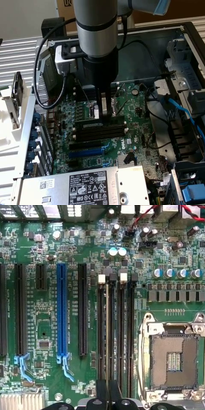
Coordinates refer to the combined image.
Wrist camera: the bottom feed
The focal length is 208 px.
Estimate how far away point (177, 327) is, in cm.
21.6
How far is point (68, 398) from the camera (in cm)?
21.6
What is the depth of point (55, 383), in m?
0.215
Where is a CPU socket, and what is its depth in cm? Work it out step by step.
Position in the image: (176, 358)
Opposite edges: (173, 321), (173, 400)
Size in pixels = 400 − 321 = 79 px
Real size ≈ 8.3 cm
Distance = focal length × real size / size in pixels = 208 × 8.3 / 79 = 21.9 cm
